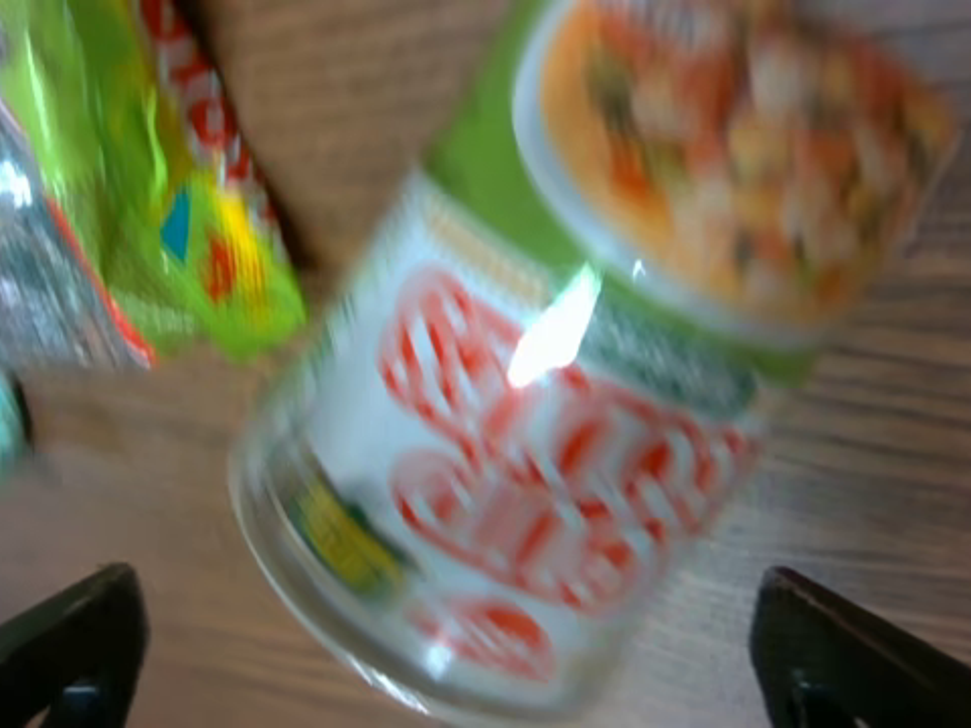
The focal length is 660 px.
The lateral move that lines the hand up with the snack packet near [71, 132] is 3.5 inches to the left.
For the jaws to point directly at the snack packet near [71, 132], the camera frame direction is up.
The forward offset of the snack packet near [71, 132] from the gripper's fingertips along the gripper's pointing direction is 3.5 inches.
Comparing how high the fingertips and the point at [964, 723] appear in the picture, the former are higher.
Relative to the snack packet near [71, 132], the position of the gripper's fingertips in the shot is lower.
